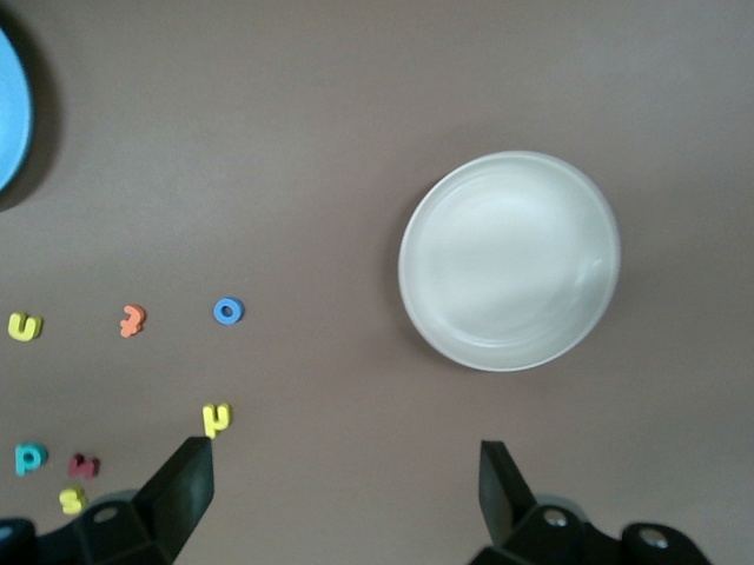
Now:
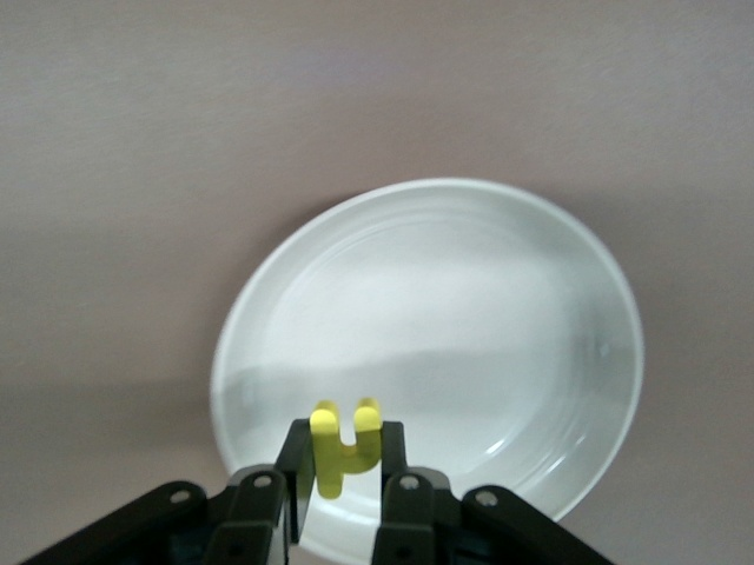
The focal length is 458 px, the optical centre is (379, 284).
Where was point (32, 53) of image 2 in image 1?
[293, 147]
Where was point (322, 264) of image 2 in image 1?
[438, 211]
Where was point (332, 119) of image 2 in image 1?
[428, 142]
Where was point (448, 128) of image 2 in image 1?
[484, 133]
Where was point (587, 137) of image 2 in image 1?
[555, 118]
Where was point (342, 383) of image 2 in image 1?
[459, 272]
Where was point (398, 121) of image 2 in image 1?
[459, 135]
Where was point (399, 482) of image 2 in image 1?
on the gripper
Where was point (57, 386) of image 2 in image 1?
[318, 304]
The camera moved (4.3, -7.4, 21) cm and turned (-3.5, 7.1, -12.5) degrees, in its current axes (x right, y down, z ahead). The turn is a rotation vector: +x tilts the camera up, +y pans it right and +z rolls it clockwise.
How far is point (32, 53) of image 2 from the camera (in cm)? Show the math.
Match in image 1: (293, 147)
Lens distortion: small
Without the rotation = (293, 147) rotated by (3.5, -7.1, 12.5) degrees = (267, 89)
Shift in x = 267 - 32 = 235 px
Pixels from centre = 267 - 379 = -112 px
Depth = (focal length * move right - pixels from centre * move ahead) / shift = (458 * 4.3 - (-112) * 21) / 235 = (1969.4 - (-2352)) / 235 = 4321.4 / 235 = 18.4 cm
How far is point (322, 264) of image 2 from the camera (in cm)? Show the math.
Match in image 1: (438, 211)
Lens distortion: small
Without the rotation = (438, 211) rotated by (3.5, -7.1, 12.5) degrees = (399, 192)
Shift in x = 399 - 322 = 77 px
Pixels from centre = 399 - 379 = 20 px
Depth = (focal length * move right - pixels from centre * move ahead) / shift = (458 * 4.3 - 20 * 21) / 77 = (1969.4 - 420) / 77 = 1549.4 / 77 = 20.1 cm
